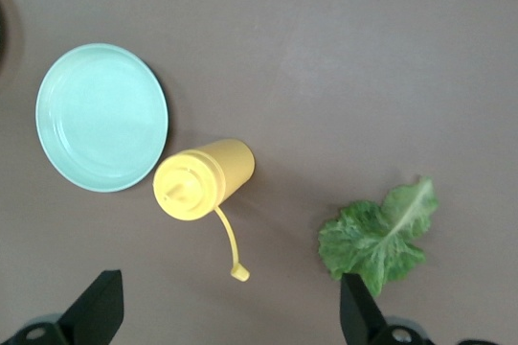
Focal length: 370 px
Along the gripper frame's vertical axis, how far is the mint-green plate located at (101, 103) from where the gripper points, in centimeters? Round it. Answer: Move the gripper 8 cm up.
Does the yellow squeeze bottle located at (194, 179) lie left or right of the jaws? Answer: Left, as far as I can tell.
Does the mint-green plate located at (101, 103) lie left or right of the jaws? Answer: Left, as far as I can tell.
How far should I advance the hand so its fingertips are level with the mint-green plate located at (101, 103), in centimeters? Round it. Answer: The mint-green plate located at (101, 103): 36 cm.
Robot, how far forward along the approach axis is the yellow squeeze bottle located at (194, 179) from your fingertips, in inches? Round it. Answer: Around 6 in to go.
